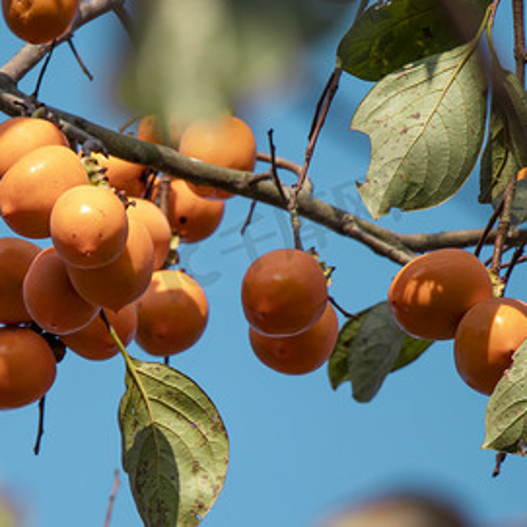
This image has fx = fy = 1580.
Q1. Not the length, the width: how wide is the ripe orange fruit seen at (438,292)? Measure in cm. Answer in JSON.
A1. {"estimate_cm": 5.8}

Q2. Report the depth value at the green leaf seen at (422,131). Measure in cm. Answer in JSON.
A2. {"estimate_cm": 87.5}

Q3. How long is the green leaf seen at (422,131) in reality? Measure in cm. Answer in JSON.
A3. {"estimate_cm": 10.6}

Q4. narrower than 11 cm, the green leaf seen at (422,131)? Answer in JSON.
A4. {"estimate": true}

Q5. Could you work out the distance between the ripe orange fruit seen at (438,292) and the green leaf seen at (422,131)? Measure in cm. Answer in JSON.
A5. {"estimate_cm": 9.3}

